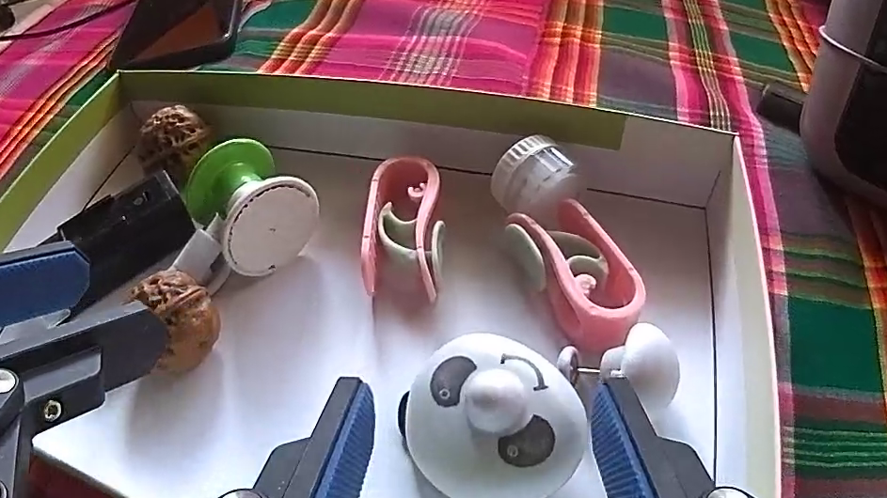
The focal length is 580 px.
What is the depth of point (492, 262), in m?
0.180
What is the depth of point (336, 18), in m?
0.289
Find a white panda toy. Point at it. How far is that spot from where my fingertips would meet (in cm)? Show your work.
Where the fingertips would meet: at (482, 406), depth ≈ 12.9 cm
White panda toy: at (494, 428), depth ≈ 12.0 cm
Forward = object depth - fingertip depth = 12.0 - 12.9 = -0.9 cm
Right of the fingertips ≈ 0.2 cm
Down from the fingertips ≈ 0.2 cm
Total distance = √(forward² + right² + down²) = √((-0.9)² + 0.2² + 0.2²) = 0.9 cm
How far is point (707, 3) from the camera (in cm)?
32.2
